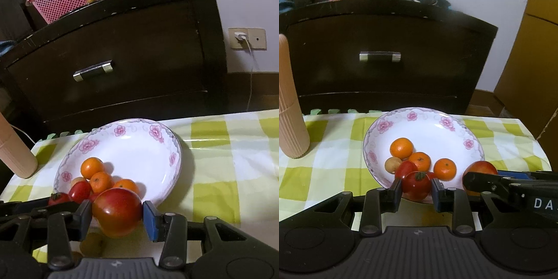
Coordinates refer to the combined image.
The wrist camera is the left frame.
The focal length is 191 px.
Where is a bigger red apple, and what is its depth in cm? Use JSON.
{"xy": [117, 211], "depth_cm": 12.8}
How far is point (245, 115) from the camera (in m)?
0.240
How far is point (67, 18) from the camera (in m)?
0.286
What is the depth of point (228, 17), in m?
0.466
